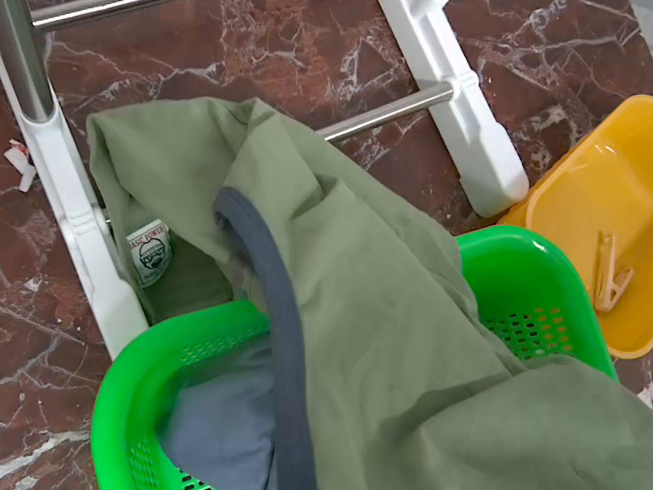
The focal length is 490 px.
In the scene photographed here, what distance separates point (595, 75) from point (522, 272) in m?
0.328

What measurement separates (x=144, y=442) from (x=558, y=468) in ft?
0.820

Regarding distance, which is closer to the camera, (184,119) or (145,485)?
(145,485)

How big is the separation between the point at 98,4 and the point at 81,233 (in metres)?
0.181

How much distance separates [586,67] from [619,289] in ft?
0.815

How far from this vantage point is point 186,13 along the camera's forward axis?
455 millimetres

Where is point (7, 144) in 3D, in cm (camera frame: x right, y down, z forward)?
(-25.5, -7.5, 36.4)

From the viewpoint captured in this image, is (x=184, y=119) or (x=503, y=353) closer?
(x=503, y=353)

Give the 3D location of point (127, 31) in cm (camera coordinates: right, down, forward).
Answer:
(-17.9, -17.6, 42.8)

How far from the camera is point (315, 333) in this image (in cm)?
26.9

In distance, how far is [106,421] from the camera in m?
0.257

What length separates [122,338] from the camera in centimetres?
32.1

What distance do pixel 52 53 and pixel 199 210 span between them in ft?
0.675

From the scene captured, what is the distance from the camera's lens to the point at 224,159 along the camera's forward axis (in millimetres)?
353

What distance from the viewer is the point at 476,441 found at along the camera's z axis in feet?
0.817

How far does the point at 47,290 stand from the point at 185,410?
14.4 cm

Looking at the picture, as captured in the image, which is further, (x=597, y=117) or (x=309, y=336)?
(x=597, y=117)

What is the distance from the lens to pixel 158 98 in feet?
1.390

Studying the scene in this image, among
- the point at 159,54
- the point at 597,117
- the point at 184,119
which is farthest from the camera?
the point at 597,117

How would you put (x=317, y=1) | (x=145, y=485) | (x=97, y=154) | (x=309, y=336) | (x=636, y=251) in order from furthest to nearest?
(x=636, y=251) > (x=317, y=1) > (x=97, y=154) > (x=145, y=485) > (x=309, y=336)

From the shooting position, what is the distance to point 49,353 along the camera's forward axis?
0.336 meters

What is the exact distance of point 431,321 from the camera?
0.950ft

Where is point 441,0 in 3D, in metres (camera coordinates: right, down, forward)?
(0.099, -0.207, 0.494)
